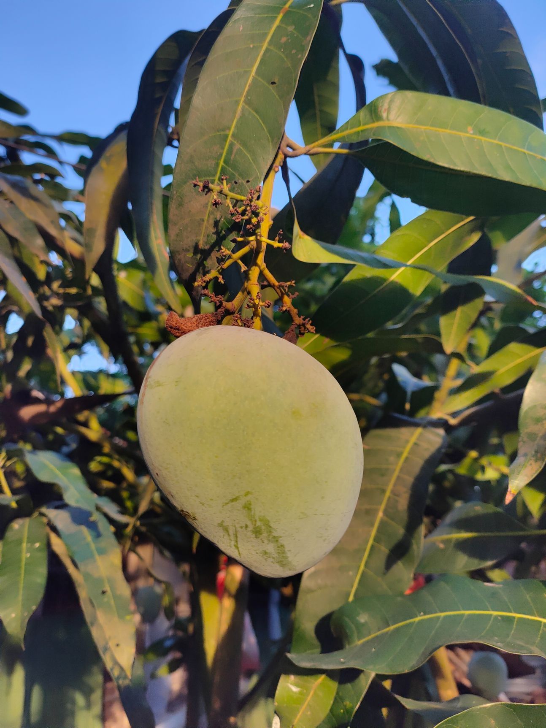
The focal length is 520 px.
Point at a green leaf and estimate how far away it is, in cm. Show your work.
Location: (153, 153)
Opposite edges: (161, 44), (170, 306)
Span in the image = √((170 - 161)² + (306 - 44)²) = 262 px
True span ≈ 13.8 cm
Distance = focal length · true span / span in the image = 520 · 13.8 / 262 = 27.4 cm
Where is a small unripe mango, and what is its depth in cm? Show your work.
Location: (252, 445)
Opposite edges: (178, 338), (325, 555)
Span in the image = √((325 - 178)² + (555 - 338)²) = 262 px
True span ≈ 9.6 cm
Distance = focal length · true span / span in the image = 520 · 9.6 / 262 = 19.1 cm
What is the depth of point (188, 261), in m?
0.234
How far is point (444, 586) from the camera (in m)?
0.267
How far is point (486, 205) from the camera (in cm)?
24.1
